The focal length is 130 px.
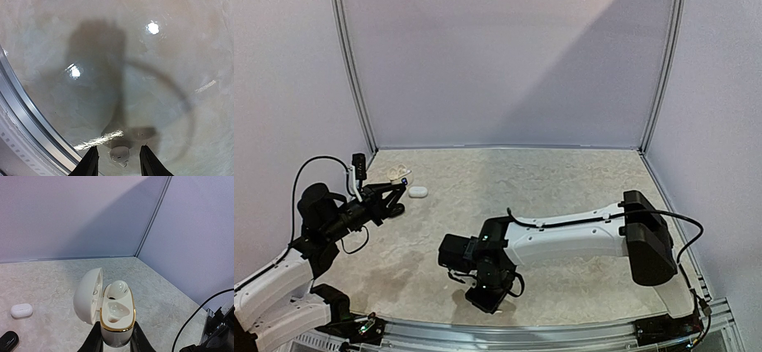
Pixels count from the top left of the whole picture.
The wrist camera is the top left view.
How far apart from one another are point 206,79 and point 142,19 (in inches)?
2.47

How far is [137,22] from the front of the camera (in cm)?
6.9

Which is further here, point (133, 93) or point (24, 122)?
point (24, 122)

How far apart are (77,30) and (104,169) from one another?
140mm

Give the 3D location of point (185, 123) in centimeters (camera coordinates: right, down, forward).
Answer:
(5.8, 3.0, 9.2)

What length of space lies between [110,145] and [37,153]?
0.11m

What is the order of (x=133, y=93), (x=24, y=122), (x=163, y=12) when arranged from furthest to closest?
(x=24, y=122) > (x=133, y=93) > (x=163, y=12)

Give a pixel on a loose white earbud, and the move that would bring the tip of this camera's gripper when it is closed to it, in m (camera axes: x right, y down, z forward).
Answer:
[119, 155], offset (0.001, 0.005, 0.003)

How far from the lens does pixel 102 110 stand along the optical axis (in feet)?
0.30

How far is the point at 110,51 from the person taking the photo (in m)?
0.08

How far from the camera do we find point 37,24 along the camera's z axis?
2.80 inches

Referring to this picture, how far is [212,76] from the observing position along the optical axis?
76 millimetres

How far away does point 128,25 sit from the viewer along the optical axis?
0.07m

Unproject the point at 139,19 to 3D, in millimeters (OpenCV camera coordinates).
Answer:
(13, -41, 68)

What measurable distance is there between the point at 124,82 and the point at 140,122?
3.5 centimetres

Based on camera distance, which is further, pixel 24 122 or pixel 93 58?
pixel 24 122

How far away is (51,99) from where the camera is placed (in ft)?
0.30

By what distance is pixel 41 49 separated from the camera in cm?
7.8
